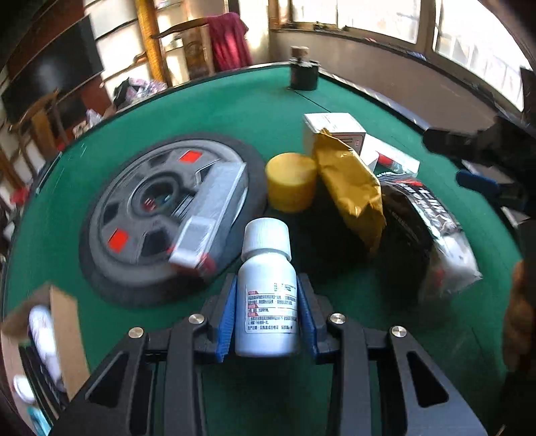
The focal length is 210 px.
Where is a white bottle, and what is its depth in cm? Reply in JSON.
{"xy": [267, 295], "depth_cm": 9.4}
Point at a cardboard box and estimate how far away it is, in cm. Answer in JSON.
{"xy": [341, 126], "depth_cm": 14.8}
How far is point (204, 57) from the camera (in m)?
0.807
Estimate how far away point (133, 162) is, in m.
0.236
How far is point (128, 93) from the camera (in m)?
1.114
